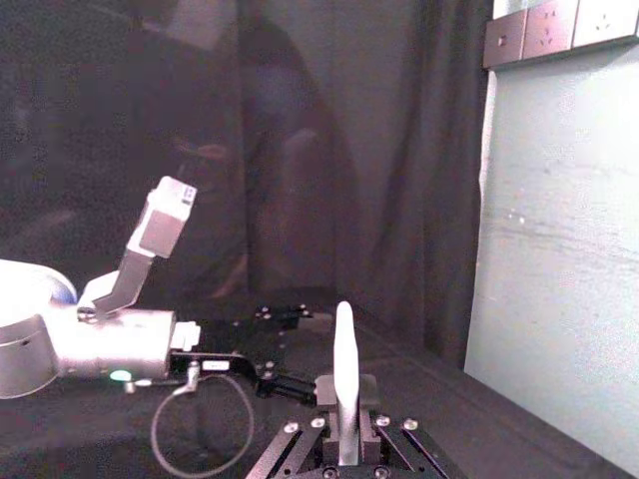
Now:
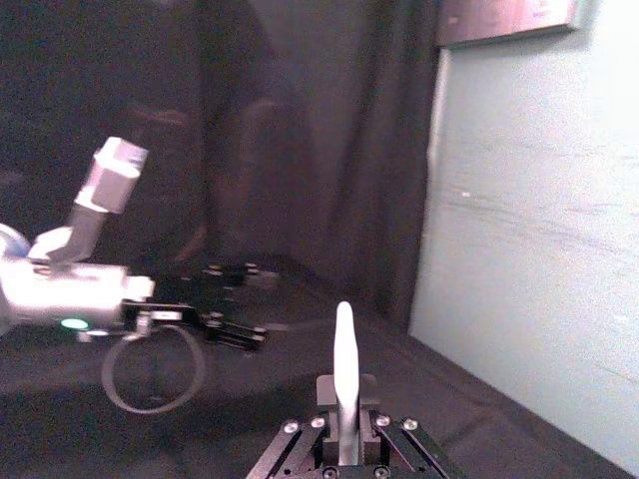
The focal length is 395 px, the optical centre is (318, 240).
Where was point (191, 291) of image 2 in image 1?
[240, 338]
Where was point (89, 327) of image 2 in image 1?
[136, 378]
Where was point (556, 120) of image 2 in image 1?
[626, 137]
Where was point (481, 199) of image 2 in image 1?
[540, 224]
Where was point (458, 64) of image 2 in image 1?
[508, 85]
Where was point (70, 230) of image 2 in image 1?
[118, 275]
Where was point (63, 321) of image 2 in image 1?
[110, 374]
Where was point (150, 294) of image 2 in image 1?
[197, 342]
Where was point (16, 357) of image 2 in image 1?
[60, 404]
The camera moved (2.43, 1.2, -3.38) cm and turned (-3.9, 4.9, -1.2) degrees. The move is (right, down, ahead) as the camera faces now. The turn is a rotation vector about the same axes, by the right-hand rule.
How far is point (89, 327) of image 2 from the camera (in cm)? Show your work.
Match in image 1: (136, 378)
Lens distortion: small
With the camera's turn undone = (136, 378) rotated by (3.9, -4.9, 1.2) degrees = (95, 350)
Disparity in y = 350 − 327 = 23 px
Pixels from centre = 350 − 240 = 110 px
Depth = (focal length × move down − pixels from centre × move ahead) / disparity = (395 × 1.2 − 110 × (-3.38)) / 23 = (474 − (-371.8)) / 23 = 845.8 / 23 = 36.8 cm
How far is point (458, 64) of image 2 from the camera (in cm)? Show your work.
Match in image 1: (508, 85)
Lens distortion: small
With the camera's turn undone = (508, 85) rotated by (3.9, -4.9, 1.2) degrees = (476, 63)
Disparity in x = 476 − 458 = 18 px
Pixels from centre = 476 − 318 = 158 px
Depth = (focal length × move right − pixels from centre × move ahead) / disparity = (395 × 2.43 − 158 × (-3.38)) / 18 = (959.85 − (-534.04)) / 18 = 1493.89 / 18 = 83.0 cm
